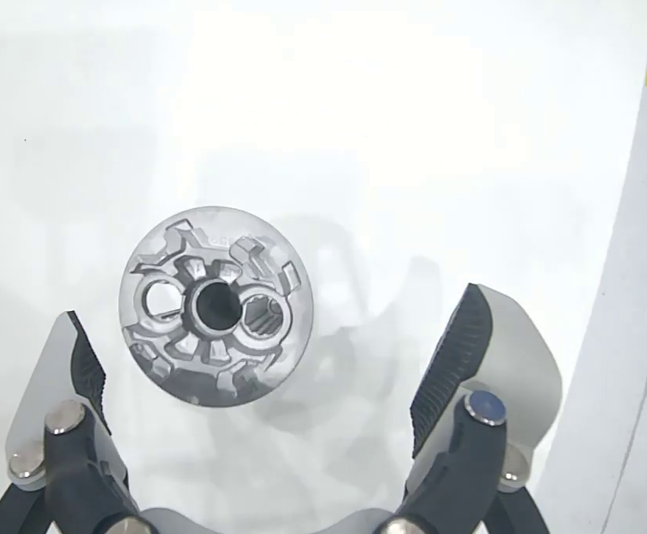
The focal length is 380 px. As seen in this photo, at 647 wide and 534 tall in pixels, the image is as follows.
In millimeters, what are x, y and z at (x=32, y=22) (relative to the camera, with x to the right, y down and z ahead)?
(-135, -114, 158)

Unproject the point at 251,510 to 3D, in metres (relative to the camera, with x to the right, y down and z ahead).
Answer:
(-0.032, 0.110, 0.166)

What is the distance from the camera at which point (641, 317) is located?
790 millimetres

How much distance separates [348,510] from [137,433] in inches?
3.96

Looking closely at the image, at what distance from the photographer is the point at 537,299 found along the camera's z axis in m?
0.155

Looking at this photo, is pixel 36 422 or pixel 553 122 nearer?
pixel 36 422

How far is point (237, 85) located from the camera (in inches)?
6.11

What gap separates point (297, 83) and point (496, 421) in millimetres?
139

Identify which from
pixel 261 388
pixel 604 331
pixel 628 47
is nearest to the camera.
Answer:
pixel 261 388

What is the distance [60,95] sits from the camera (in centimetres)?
15.9

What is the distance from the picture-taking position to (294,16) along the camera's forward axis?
15.3 cm

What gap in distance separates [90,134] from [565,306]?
21.3 centimetres

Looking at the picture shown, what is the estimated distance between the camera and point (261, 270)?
10.5 centimetres

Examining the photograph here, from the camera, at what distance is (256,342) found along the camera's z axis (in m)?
0.104

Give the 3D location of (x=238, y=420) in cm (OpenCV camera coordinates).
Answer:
(-3.7, 6.8, 16.3)

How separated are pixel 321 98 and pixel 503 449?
136 millimetres

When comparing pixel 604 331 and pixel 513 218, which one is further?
pixel 604 331

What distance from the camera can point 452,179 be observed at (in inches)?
6.07

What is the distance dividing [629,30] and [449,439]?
0.578ft

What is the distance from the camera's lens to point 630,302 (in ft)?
2.592

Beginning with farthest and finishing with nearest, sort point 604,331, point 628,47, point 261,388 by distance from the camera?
point 604,331
point 628,47
point 261,388

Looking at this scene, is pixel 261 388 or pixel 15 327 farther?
pixel 15 327

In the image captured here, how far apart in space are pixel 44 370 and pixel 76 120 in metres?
0.125
